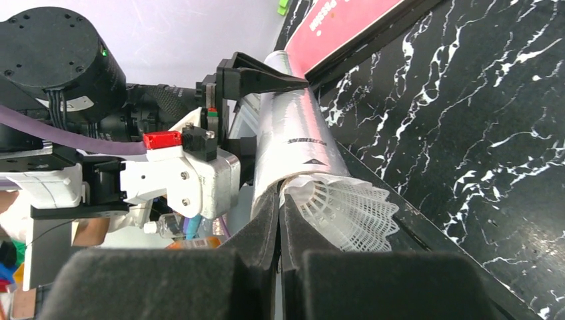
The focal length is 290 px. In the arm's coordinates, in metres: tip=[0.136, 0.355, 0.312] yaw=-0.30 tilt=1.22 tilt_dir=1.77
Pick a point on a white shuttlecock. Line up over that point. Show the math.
White shuttlecock: at (344, 207)
Going straight down, the gripper lands at: (485, 196)
Error right in the image ≈ 0.001 m
Error up in the image ≈ -0.005 m
Image right, in the arm's axes = (cos(yaw), sin(yaw)) = (cos(-0.30), sin(-0.30)) = (0.955, -0.296)
Image up, in the arm's axes = (-sin(yaw), cos(yaw)) = (0.296, 0.955)
Move = error right × image right + error up × image up = 0.001 × (0.955, -0.296) + (-0.005) × (0.296, 0.955) = (-0.001, -0.005) m
New position = tip + move = (0.136, 0.355) + (-0.001, -0.005) = (0.135, 0.350) m
Distance to move = √((-0.001)² + (-0.005)²) = 0.005 m
Lined up before moving (within 0.02 m)? 0.005 < 0.02, so yes
